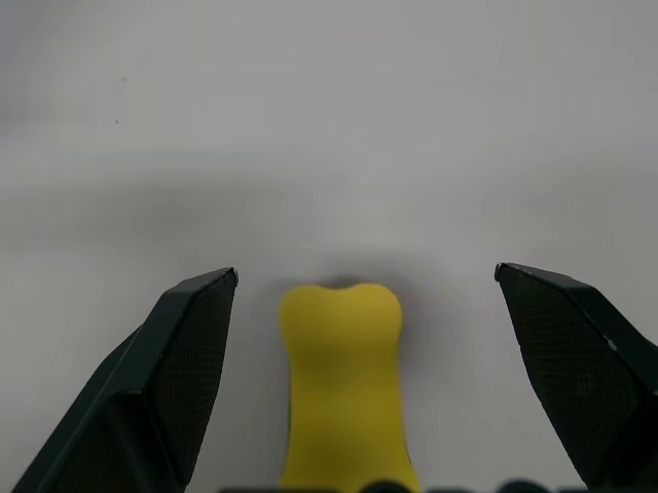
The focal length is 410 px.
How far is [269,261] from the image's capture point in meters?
0.140

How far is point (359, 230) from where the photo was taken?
14.6cm

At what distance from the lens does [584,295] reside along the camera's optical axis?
0.073 m

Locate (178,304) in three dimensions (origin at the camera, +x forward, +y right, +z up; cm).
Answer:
(7.3, -2.6, -1.1)

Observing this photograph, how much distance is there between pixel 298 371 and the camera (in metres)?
0.118

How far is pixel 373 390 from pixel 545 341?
0.171ft

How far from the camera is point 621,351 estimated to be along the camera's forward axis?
62mm

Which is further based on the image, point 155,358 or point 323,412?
point 323,412

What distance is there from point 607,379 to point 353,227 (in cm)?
9.4

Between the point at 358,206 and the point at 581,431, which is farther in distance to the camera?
the point at 358,206

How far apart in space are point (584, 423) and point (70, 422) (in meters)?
0.082

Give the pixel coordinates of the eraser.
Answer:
(343, 381)

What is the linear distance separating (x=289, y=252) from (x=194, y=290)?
66 mm

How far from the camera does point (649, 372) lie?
0.060 meters

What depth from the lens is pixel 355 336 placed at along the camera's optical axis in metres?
0.120

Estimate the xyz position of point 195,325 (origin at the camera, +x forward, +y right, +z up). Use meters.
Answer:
(0.074, -0.023, -0.015)

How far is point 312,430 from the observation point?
0.371ft
